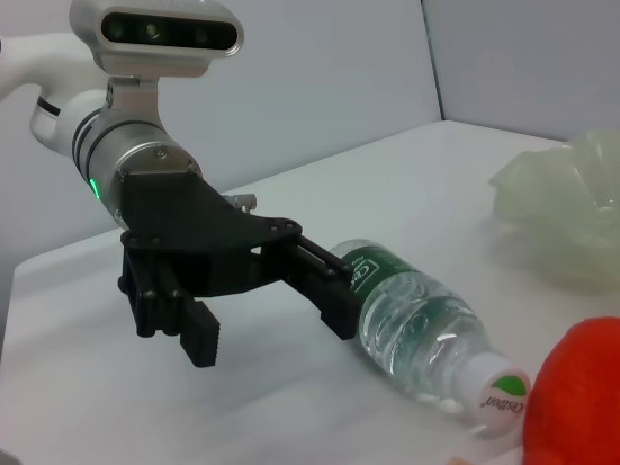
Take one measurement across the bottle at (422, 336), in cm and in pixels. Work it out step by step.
Real span: about 6.0 cm
Opposite edges: (387, 372), (460, 299)
Span in the image = sqrt((460 - 387)^2 + (372 - 299)^2) = 103 px
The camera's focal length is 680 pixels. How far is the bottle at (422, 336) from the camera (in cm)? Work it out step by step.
Distance = focal length * real span / span in the image = 680 * 6.0 / 103 = 39.6 cm
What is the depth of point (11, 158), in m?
0.832
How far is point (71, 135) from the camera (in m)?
0.445
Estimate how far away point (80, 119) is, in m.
0.444
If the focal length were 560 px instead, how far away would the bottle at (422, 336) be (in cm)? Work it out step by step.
Distance = focal length * real span / span in the image = 560 * 6.0 / 103 = 32.6 cm
